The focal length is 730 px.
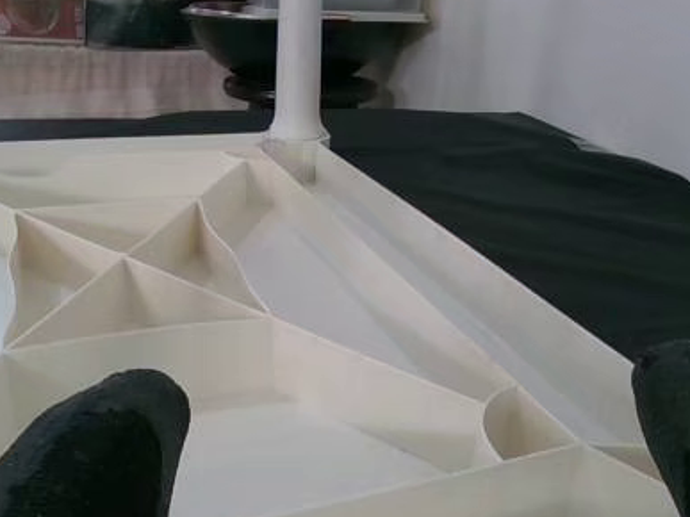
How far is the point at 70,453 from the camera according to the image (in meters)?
0.073

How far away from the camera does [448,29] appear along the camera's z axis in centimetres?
103.7

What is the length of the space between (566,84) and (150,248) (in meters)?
0.605

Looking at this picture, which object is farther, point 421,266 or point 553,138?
point 553,138

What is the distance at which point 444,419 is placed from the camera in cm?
24.6

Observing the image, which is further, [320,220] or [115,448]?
[320,220]

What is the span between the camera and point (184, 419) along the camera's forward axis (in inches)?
3.69

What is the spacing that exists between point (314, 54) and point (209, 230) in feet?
0.845

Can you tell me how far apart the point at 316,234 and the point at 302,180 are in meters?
0.146

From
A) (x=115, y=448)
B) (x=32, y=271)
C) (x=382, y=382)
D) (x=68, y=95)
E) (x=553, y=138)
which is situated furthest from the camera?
(x=68, y=95)

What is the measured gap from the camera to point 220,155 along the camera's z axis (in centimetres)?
52.4

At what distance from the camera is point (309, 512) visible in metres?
0.192

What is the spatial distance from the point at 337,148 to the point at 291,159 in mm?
132

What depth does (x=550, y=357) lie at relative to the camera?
31.8 cm

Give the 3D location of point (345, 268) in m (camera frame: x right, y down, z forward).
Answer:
(0.000, 0.007, 0.408)

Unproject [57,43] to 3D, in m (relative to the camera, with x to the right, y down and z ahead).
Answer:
(-0.465, -0.346, 1.234)

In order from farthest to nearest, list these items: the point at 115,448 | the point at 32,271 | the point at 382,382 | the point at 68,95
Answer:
1. the point at 68,95
2. the point at 32,271
3. the point at 382,382
4. the point at 115,448

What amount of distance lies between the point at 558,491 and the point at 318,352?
9.9 centimetres

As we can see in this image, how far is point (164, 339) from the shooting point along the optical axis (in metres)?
0.267

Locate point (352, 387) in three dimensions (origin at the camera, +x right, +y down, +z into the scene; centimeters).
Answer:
(0.3, 4.8, 26.8)

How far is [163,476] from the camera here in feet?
0.277
